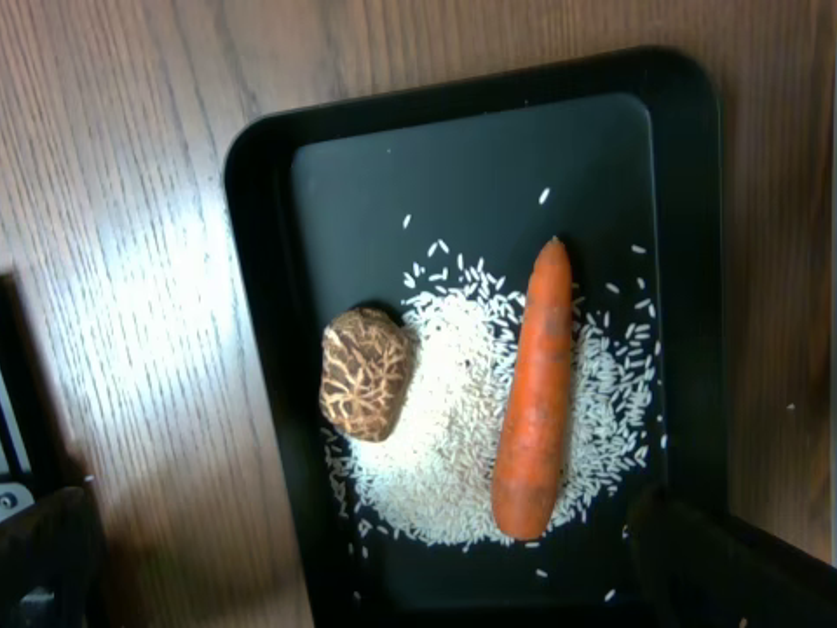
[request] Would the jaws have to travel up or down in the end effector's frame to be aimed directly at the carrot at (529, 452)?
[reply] down
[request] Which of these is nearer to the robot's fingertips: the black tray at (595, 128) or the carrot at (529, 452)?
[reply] the carrot
